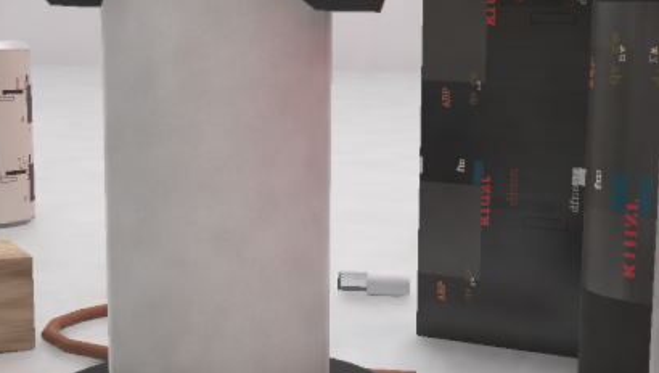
Input: How far away from the viewer does pixel (23, 317) sit, in cm?
Output: around 55.2 cm
Input: Camera distance of pixel (643, 15), in cm?
Output: around 45.9 cm
Input: Now find how far the box at (503, 140) is from the plug at (375, 282). In cm, please.
Output: around 14.1 cm
Input: From pixel (200, 172), how far is pixel (587, 280), in cm?
Output: around 21.1 cm
Input: Can you tell how much farther the camera is from the plug at (375, 282) than from the box at (503, 140), in cm?
Output: around 11.2 cm
